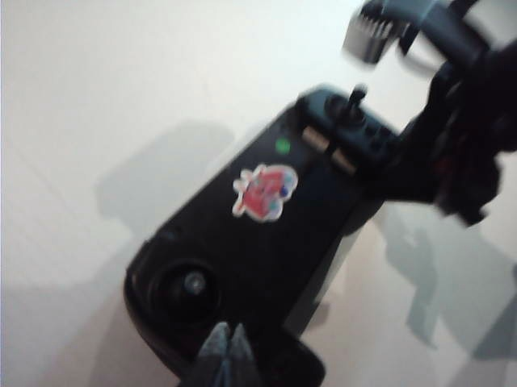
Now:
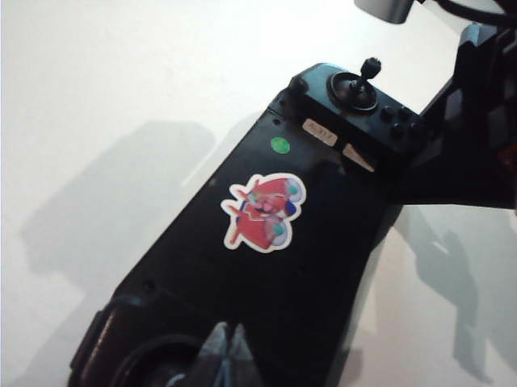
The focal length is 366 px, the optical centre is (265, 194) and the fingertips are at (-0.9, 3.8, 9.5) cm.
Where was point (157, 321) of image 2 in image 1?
[183, 251]
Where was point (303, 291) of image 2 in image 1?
[284, 250]
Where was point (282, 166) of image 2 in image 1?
[282, 161]
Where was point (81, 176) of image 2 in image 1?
[135, 156]
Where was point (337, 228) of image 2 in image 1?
[317, 211]
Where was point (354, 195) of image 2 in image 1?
[335, 189]
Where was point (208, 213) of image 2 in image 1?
[223, 188]
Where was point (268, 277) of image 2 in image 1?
[260, 238]
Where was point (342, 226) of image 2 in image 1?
[321, 209]
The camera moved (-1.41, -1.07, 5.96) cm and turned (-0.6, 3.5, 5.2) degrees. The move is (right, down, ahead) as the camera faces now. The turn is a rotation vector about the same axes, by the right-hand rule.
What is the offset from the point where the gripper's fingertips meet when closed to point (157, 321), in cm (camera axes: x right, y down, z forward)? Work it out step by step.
Same point in image 1: (183, 251)
Lens distortion: small
Corrected for the turn = (183, 251) rotated by (0.6, -3.5, -5.2) degrees = (165, 256)
Parallax in y = 256 − 321 = -65 px
Pixels from centre = 256 − 194 = 62 px
Depth = (focal length × move down − pixels from centre × move ahead) ÷ parallax = (366 × (-1.07) − 62 × 5.96) ÷ (-65) = (-391.62 − 369.52) ÷ (-65) = -761.14 ÷ (-65) = 11.7 cm
Right of the camera = (x − centre x) × depth ÷ focal length = (157 − 265) × 11.7 ÷ 366 = -3.5 cm
Down from the camera = (y − centre y) × depth ÷ focal length = (321 − 194) × 11.7 ÷ 366 = 4.1 cm
Offset = (right, down, depth) − fingertips = (-3.5, 4.1, 11.7) − (-0.9, 3.8, 9.5) = (-2.6, 0.3, 2.2) cm
Would closing now pinch that exact spot? no
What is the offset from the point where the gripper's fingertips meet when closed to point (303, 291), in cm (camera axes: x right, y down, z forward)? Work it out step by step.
Same point in image 1: (284, 250)
Lens distortion: small
Corrected for the turn = (284, 250) rotated by (0.6, -3.5, -5.2) degrees = (266, 245)
Parallax in y = 245 − 291 = -46 px
Pixels from centre = 245 − 194 = 51 px
Depth = (focal length × move down − pixels from centre × move ahead) ÷ parallax = (366 × (-1.07) − 51 × 5.96) ÷ (-46) = (-391.62 − 303.96) ÷ (-46) = -695.58 ÷ (-46) = 15.1 cm
Right of the camera = (x − centre x) × depth ÷ focal length = (303 − 265) × 15.1 ÷ 366 = 1.6 cm
Down from the camera = (y − centre y) × depth ÷ focal length = (291 − 194) × 15.1 ÷ 366 = 4.0 cm
Offset = (right, down, depth) − fingertips = (1.6, 4.0, 15.1) − (-0.9, 3.8, 9.5) = (2.5, 0.2, 5.6) cm
Would closing now pinch that exact spot? no
